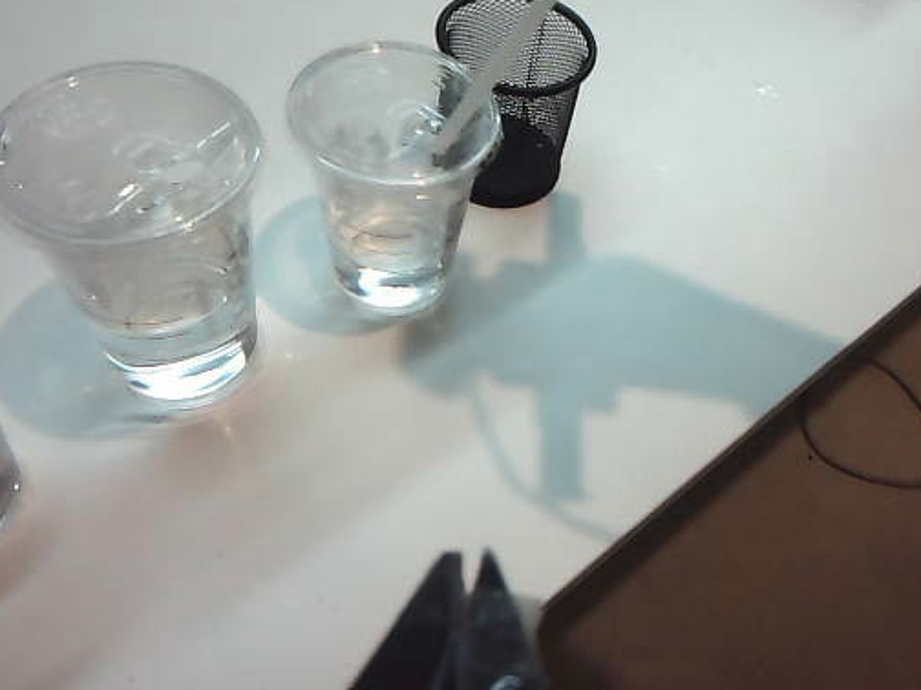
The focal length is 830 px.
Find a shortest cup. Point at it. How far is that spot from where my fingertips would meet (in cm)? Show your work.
Where the fingertips would meet: pixel (468, 586), depth ~ 9.5 cm
Shortest cup: pixel (370, 106), depth ~ 37.7 cm
Forward = object depth - fingertip depth = 37.7 - 9.5 = 28.2 cm
Right of the fingertips ~ -7.2 cm
Down from the fingertips ~ -10.5 cm
Straight-line distance = sqrt(forward**2 + right**2 + down**2) = sqrt(28.2**2 + (-7.2)**2 + (-10.5)**2) = 30.9 cm
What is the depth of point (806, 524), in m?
1.223
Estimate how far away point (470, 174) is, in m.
0.377
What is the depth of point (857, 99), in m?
0.646
